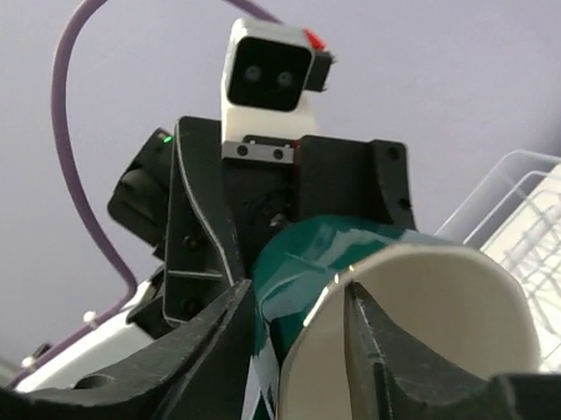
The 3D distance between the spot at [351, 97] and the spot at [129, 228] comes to 45.0 cm.
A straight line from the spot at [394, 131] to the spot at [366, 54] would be 11.8 cm long.
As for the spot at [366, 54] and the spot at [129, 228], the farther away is the spot at [366, 54].
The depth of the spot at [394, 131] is 72.4 cm.
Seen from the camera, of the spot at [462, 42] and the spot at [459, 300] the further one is the spot at [462, 42].
